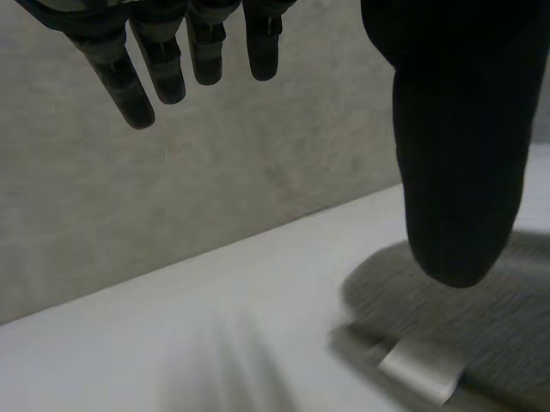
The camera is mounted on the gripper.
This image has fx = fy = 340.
The picture puts the surface at <119, 322> at a depth of 0.452 m.
In this image, the depth of the surface at <144, 184> is roughly 0.605 m.
The camera is separated from the surface at <352, 75> by 0.698 m.
The surface at <88, 251> sits 0.592 m from the camera.
The distance of the surface at <394, 164> from the surface at <403, 305> is about 0.509 m.
The direct distance between the surface at <88, 251> and the surface at <119, 322> works out to 0.200 m.
Looking through the camera, the surface at <403, 305> is about 0.315 m away.
The direct distance between the surface at <182, 221> and the surface at <144, 184> works out to 0.095 m.
